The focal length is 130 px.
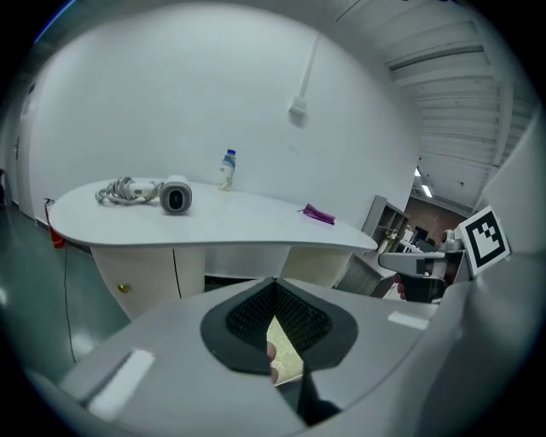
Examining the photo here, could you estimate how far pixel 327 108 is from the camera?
69.7cm

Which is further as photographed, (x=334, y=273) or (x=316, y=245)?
(x=334, y=273)

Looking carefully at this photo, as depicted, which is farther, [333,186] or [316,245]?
[333,186]

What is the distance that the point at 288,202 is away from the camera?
86.5cm

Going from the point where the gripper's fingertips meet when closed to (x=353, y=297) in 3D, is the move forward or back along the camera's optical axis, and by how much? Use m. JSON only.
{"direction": "back", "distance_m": 0.042}

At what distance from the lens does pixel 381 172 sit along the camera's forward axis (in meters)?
1.006

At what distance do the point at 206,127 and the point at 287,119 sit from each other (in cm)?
47.9

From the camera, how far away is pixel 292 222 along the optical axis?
44.7 cm

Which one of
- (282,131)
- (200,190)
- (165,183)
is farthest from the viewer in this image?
(282,131)

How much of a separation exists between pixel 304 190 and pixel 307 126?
1.406 feet

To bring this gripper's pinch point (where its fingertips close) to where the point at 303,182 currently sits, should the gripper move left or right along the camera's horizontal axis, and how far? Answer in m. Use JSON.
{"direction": "right", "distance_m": 0.196}

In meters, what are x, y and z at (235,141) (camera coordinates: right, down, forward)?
(-0.213, -0.433, 0.660)

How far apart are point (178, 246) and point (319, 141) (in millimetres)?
937

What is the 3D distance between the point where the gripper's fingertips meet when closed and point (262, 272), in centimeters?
94.8

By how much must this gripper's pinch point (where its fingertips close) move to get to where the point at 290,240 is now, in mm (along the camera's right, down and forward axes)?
(34, 4, 199)

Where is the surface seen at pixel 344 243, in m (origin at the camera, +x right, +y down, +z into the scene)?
(0.229, 0.086, 0.380)

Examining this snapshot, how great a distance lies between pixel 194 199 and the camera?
39.7 centimetres

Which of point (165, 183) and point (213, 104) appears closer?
point (165, 183)

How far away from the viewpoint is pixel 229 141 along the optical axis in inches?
25.61

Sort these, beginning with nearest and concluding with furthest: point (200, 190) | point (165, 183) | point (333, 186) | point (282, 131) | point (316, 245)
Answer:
1. point (165, 183)
2. point (316, 245)
3. point (200, 190)
4. point (282, 131)
5. point (333, 186)

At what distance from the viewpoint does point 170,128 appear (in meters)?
0.532

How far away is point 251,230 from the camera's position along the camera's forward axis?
12.07 inches

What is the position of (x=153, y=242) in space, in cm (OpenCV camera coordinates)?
(-19.1, 4.2, 16.1)

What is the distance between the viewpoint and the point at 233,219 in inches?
13.17

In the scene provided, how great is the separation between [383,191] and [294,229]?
1.323m

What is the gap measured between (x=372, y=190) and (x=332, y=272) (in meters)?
0.992

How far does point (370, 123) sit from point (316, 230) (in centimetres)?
116.3
